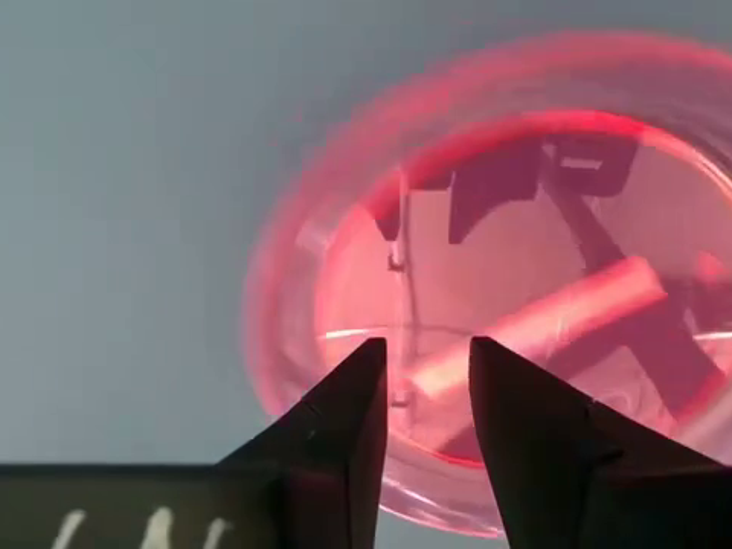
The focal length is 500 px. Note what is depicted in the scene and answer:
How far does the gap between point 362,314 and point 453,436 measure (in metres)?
0.048

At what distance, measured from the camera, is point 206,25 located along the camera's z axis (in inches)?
3.79

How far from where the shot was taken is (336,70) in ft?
0.321

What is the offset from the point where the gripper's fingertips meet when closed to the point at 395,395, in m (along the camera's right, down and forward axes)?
(-0.005, 0.013, 0.026)

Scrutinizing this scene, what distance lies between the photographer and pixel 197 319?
131mm

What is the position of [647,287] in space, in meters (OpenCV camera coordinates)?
(0.066, 0.003, 0.114)

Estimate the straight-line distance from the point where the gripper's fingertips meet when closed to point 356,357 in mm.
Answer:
23

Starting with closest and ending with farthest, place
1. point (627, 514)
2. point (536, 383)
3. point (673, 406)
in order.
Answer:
point (627, 514) → point (536, 383) → point (673, 406)

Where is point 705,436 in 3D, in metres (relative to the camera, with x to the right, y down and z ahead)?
(0.094, 0.045, 0.132)

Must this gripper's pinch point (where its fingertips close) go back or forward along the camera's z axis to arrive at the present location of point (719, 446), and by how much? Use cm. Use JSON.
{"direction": "forward", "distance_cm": 2.3}

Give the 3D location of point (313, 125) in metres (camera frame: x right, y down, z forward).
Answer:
(-0.011, -0.031, 0.103)

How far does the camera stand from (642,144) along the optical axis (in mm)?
100

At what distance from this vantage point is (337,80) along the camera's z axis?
0.324 feet

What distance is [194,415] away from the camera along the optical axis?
0.486 feet

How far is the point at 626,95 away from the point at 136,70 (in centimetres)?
9.9

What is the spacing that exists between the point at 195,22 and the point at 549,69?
0.227 ft

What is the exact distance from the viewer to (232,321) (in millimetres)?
129

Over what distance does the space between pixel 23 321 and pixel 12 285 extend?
11mm

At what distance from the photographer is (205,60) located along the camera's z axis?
99mm

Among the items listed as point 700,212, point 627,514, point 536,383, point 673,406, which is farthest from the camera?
point 673,406

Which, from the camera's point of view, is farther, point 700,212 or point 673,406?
point 673,406

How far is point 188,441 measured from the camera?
0.504 feet

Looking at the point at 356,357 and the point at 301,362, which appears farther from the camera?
the point at 301,362

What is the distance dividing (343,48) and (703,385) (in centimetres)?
12.1

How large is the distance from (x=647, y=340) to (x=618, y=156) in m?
0.049

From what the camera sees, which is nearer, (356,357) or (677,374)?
(356,357)

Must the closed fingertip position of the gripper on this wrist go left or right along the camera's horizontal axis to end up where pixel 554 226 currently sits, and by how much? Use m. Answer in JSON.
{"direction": "right", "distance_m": 0.029}
